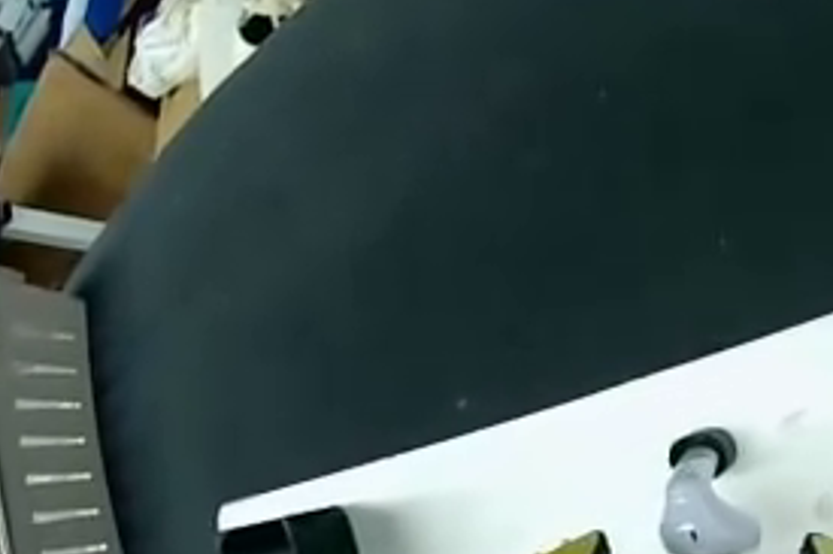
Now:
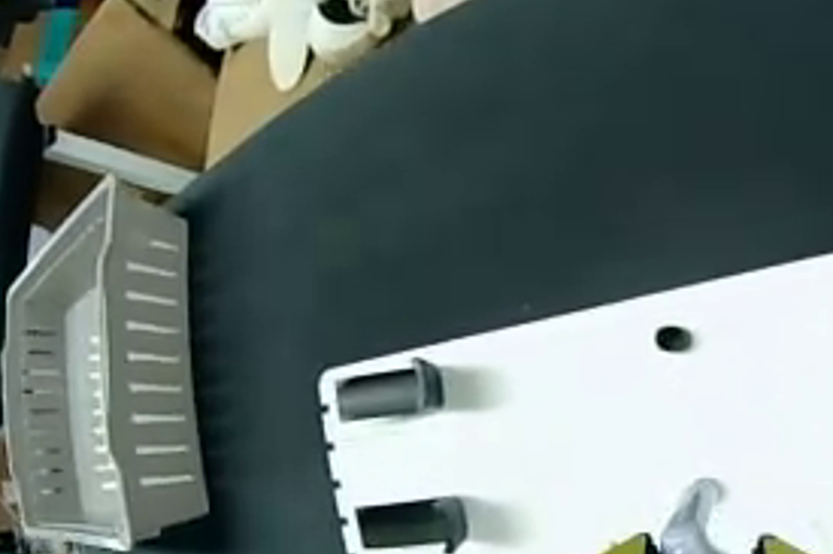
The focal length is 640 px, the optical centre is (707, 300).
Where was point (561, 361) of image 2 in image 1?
[532, 491]
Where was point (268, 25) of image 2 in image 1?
[197, 63]
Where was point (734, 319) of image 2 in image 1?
[822, 401]
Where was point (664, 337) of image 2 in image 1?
[701, 446]
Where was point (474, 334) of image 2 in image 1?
[400, 445]
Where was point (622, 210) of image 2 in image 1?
[601, 227]
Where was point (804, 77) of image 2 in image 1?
out of view
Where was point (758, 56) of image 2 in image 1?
out of view
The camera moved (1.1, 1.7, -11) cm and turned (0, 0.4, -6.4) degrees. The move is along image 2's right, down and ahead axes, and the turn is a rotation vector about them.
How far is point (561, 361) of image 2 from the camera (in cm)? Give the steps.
In image 1: (532, 491)
Lens distortion: too large to triangulate
Depth by eye ≈ 26.0 cm
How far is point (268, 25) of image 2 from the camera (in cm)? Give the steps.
In image 1: (197, 63)
Lens distortion: too large to triangulate
Depth by eye ≈ 66.6 cm
